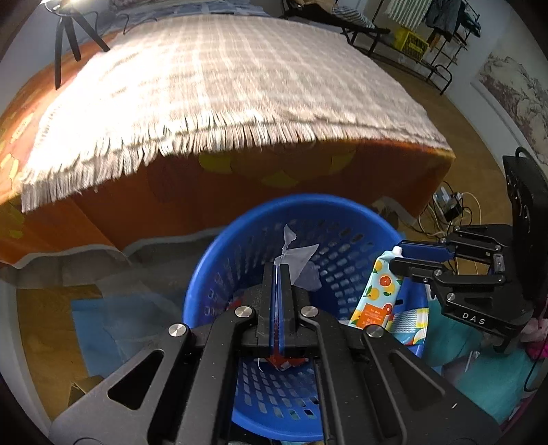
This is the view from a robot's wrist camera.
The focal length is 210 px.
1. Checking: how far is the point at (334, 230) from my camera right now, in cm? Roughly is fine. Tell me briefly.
The camera is separated from the point at (334, 230) by 25 centimeters.
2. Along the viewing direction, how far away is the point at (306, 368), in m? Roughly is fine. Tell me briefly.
The distance between the lens and the point at (306, 368) is 0.28 meters.
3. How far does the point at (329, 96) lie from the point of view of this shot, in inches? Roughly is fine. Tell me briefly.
From the viewpoint of this photo, the point at (329, 96) is 9 inches away.
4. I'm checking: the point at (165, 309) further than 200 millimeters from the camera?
yes
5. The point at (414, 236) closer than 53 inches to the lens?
yes
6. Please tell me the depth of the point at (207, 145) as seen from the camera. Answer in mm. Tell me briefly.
From where the picture was taken, the point at (207, 145) is about 148 millimeters away.
